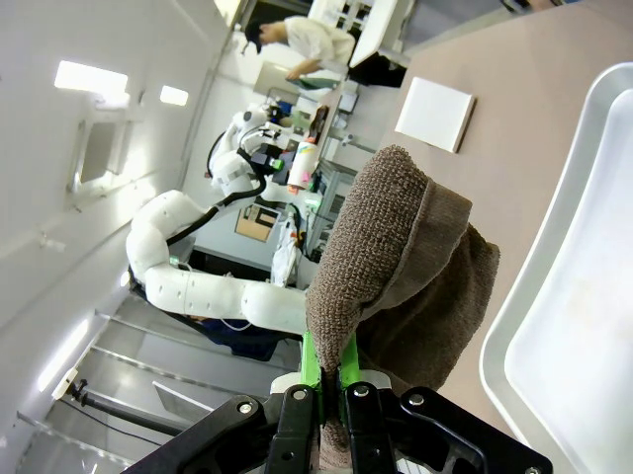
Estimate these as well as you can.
Question: hey which is further back, the towel near (x=396, y=257) or the tray near (x=554, y=326)
Answer: the tray

Question: I need the actual distance from the point at (x=243, y=254) to the towel near (x=396, y=257), not the on-screen one. Give it in metres. A rough figure will do.
Answer: 5.4 m

Question: By how much does the camera's distance to the point at (x=243, y=254) exceed its distance to the point at (x=201, y=442) in metres? A rough figure will do.
Answer: 5.3 m

Question: Check: the point at (x=63, y=214) nearer than 4 m to camera? Write 1 for yes and 0 for no.
Answer: 1

Question: Let me know how far beyond the point at (x=301, y=220) the point at (x=122, y=149) sits along the viewing direction. Give it in metres. A rough figure will do.
Answer: 0.6 m

